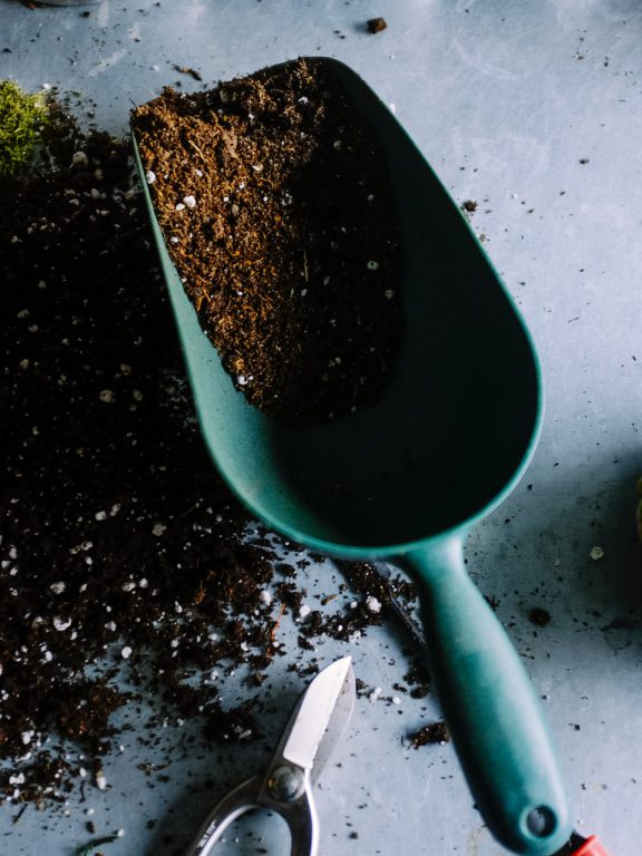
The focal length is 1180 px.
i need the depth for the green plastic scoop @ (x=417, y=476)

Approx. 46.6 cm.

Measure the green plastic scoop @ (x=417, y=476) to the pruning shears @ (x=293, y=766), straight line.

Approx. 12.1 cm.

Report the depth value at the pruning shears @ (x=293, y=766).

Approx. 45.1 cm.

What's the depth of the point at (x=595, y=693) in this frame?

Approx. 48.0 cm.

Report the depth value at the point at (x=534, y=653).

Approx. 48.2 cm.

Depth to the point at (x=57, y=275), please.

Approx. 48.5 cm.

